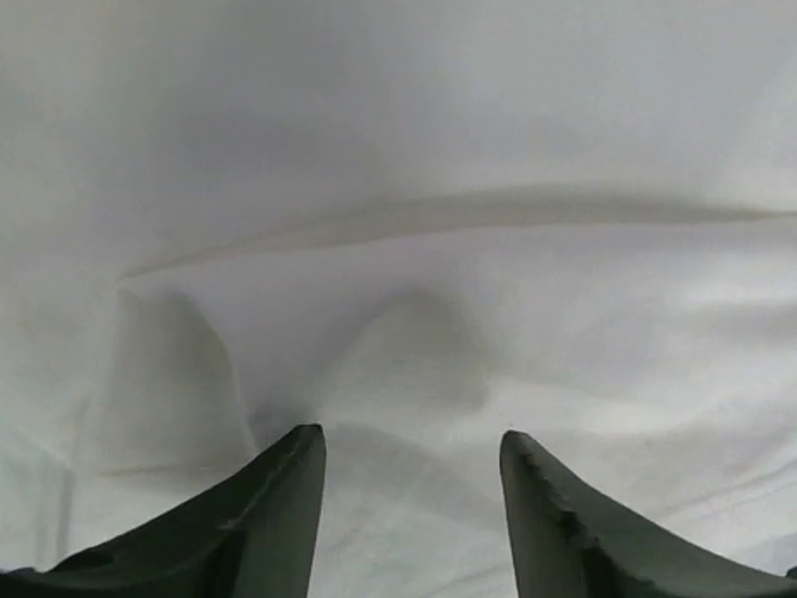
For the white cloth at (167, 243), what's the left/right correction for the gripper? Left 4.4 centimetres
